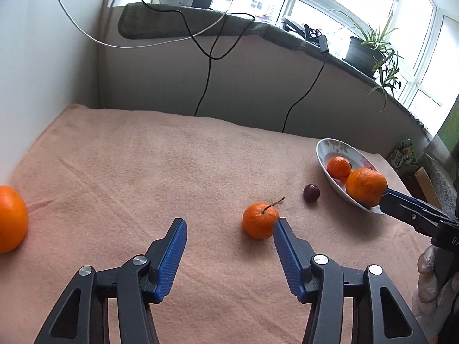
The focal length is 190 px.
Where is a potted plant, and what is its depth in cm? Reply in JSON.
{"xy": [370, 47], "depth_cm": 38.5}
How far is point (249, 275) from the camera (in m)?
0.157
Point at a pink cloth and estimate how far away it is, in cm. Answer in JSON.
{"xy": [170, 158], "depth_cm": 23.9}
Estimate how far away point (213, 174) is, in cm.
23.8
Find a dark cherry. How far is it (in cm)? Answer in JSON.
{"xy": [311, 192], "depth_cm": 24.5}
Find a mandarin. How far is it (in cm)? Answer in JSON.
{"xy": [338, 167], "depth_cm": 26.9}
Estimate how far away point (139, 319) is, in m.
0.043
